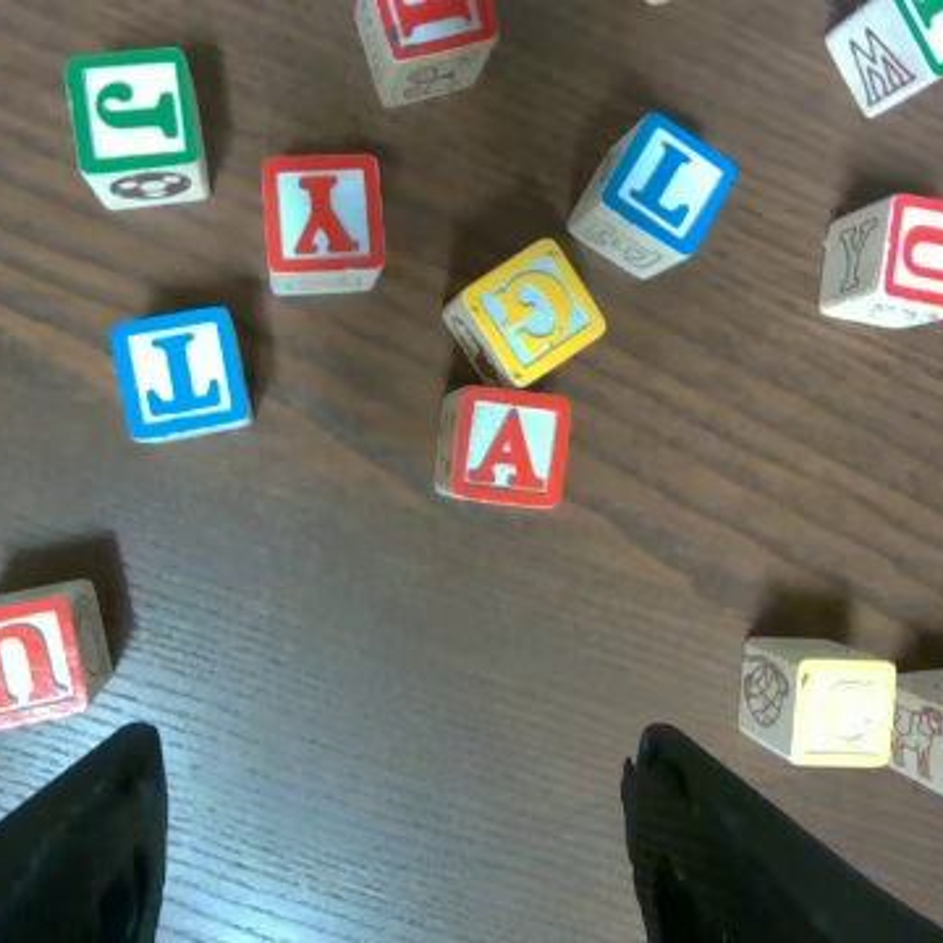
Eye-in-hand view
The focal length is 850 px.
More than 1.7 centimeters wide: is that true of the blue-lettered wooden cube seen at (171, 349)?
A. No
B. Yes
B

